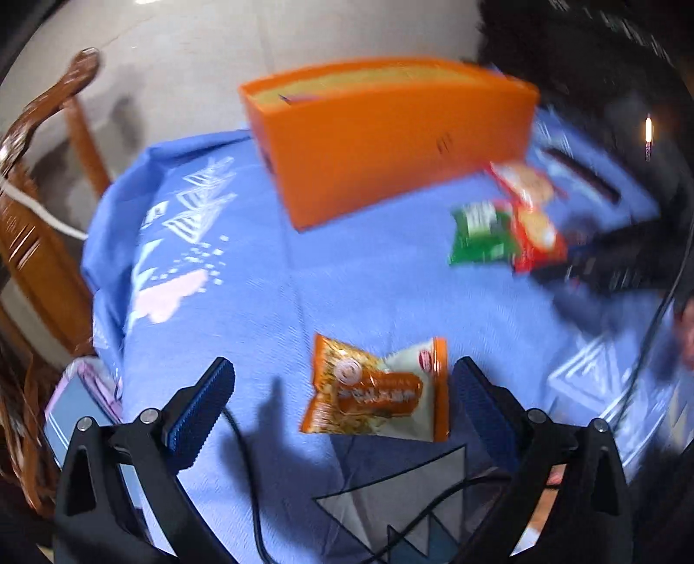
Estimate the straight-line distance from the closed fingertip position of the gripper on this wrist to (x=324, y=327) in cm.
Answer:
5.0

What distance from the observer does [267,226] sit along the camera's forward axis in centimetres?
24.9

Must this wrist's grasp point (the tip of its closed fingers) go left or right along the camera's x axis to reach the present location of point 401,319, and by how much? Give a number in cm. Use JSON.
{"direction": "right", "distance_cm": 3.9}

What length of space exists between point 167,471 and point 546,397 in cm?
19.6

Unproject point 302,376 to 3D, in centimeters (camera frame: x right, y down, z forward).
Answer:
(-2.5, 5.6, 15.9)

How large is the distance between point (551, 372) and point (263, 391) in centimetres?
19.4

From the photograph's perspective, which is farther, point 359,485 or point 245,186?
point 245,186

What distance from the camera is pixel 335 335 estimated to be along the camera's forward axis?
0.569ft

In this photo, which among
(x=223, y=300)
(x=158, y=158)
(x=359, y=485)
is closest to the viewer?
(x=359, y=485)

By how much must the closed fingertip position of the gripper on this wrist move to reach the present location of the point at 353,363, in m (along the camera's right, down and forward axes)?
(0.006, 0.008, 0.011)

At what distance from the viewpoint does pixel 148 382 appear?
0.161m

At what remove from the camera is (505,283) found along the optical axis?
18.2 centimetres

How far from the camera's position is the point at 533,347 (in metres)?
0.149

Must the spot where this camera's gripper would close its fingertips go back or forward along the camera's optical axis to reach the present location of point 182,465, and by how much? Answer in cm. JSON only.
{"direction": "back", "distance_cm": 7.3}

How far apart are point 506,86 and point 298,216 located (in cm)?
26.2

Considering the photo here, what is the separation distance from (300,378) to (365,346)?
0.046m

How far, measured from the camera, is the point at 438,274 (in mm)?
193

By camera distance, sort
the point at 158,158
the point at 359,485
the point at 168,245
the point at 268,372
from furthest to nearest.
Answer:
the point at 158,158 > the point at 168,245 > the point at 268,372 > the point at 359,485

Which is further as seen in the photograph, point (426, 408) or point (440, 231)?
point (440, 231)

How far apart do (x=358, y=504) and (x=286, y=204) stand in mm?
218

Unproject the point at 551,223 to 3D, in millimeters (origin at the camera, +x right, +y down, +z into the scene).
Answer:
(222, -66, 216)

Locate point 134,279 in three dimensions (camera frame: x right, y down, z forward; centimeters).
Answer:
(-23.7, -0.7, 23.6)

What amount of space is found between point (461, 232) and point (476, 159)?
131mm

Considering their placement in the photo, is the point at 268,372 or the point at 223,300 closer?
the point at 268,372

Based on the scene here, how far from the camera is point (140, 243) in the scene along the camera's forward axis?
28.0 cm

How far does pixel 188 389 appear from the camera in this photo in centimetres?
7.9

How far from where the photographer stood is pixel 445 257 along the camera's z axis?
203 mm
